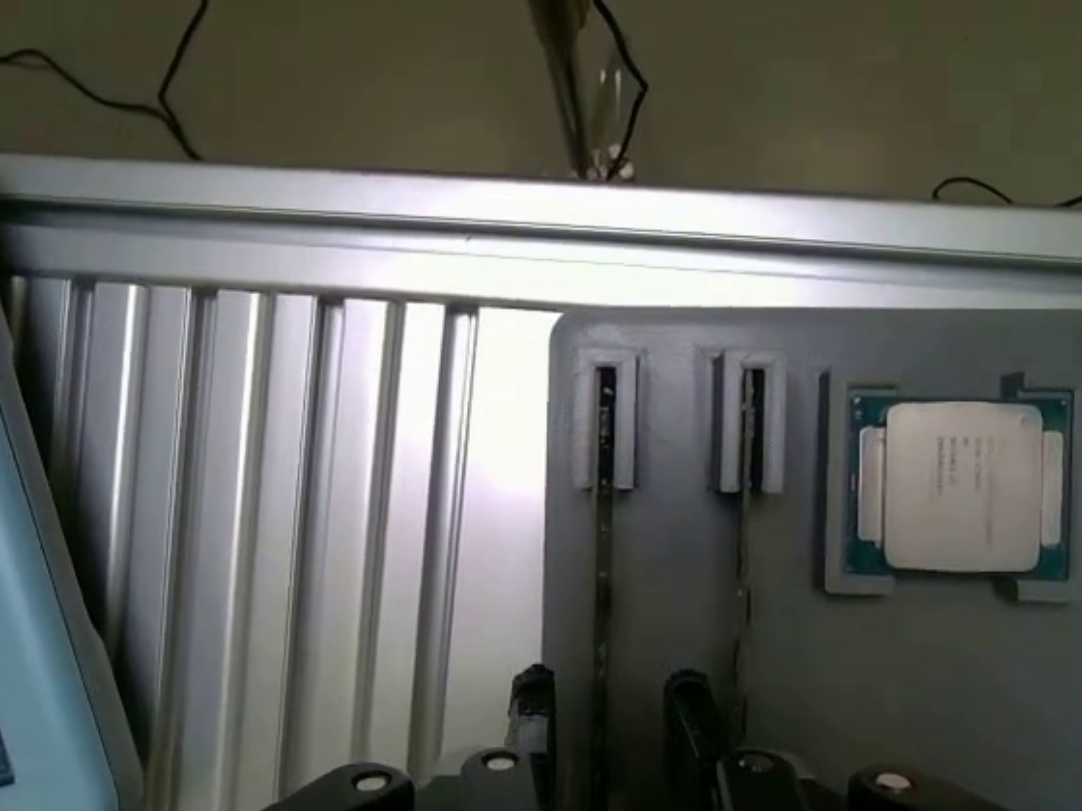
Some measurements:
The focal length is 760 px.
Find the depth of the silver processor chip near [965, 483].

around 18.6 cm

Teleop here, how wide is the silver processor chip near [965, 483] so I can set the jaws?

around 3.8 cm

